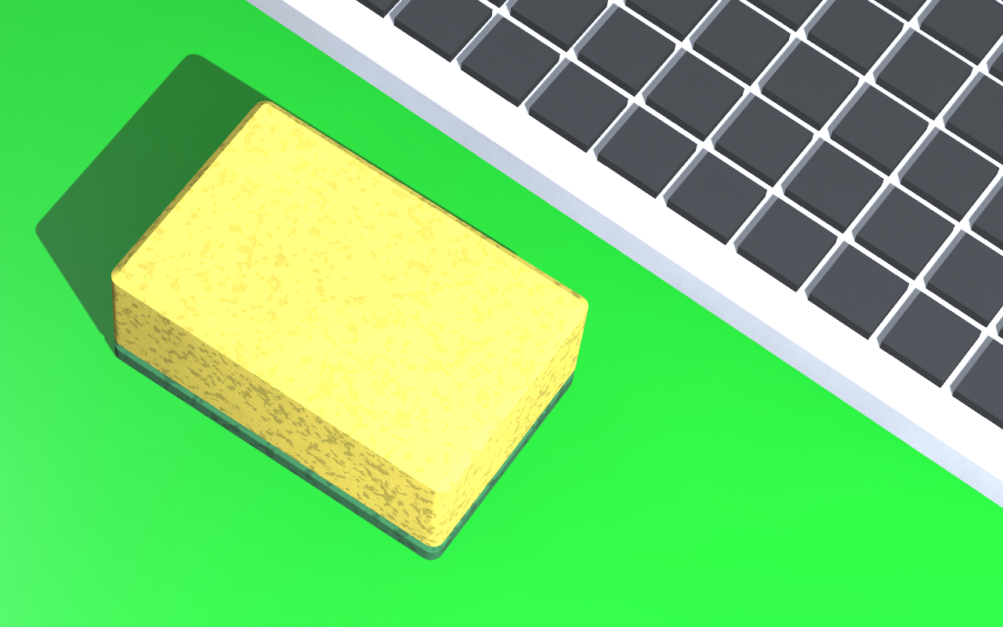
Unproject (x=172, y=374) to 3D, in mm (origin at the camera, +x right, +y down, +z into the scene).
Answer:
(-71, 13, 699)

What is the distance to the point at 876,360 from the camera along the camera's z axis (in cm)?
71.0

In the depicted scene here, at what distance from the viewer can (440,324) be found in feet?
2.23

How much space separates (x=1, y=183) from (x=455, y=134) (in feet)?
0.34

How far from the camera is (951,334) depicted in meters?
0.71

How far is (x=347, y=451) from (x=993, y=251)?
0.507ft

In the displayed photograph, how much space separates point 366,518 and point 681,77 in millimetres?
127

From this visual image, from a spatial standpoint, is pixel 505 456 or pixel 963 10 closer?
pixel 505 456

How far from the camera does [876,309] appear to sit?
2.339ft

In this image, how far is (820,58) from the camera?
0.74 meters

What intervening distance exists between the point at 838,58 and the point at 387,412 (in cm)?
14.9

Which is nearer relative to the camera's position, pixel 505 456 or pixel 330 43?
pixel 505 456

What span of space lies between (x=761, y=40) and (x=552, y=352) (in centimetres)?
10.7

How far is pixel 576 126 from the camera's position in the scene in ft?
2.39

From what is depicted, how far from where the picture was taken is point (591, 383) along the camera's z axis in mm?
718

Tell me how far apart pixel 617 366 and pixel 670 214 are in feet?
0.12

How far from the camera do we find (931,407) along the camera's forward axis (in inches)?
27.80

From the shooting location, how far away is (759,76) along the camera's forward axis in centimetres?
74.3

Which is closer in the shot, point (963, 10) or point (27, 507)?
point (27, 507)

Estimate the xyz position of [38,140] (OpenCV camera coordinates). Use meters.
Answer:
(-0.105, -0.039, 0.736)

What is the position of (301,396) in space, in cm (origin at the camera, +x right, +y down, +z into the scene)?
(-4.1, 1.7, 67.0)
